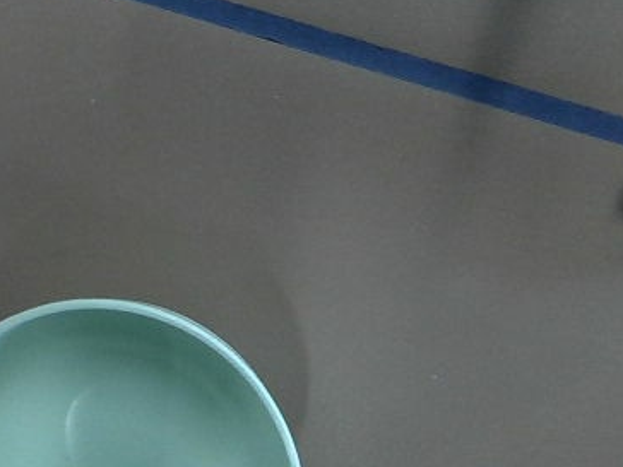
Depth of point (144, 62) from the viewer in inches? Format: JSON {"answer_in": 11.8}
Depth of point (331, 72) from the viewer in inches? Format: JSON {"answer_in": 11.9}
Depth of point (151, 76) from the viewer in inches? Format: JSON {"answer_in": 11.8}
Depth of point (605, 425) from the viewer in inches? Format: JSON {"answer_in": 12.6}
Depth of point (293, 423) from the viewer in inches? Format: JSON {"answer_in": 12.6}
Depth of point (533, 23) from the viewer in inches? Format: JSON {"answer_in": 11.8}
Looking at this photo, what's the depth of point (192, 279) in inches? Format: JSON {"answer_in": 12.3}
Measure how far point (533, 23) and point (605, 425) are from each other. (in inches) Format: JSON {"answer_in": 6.1}
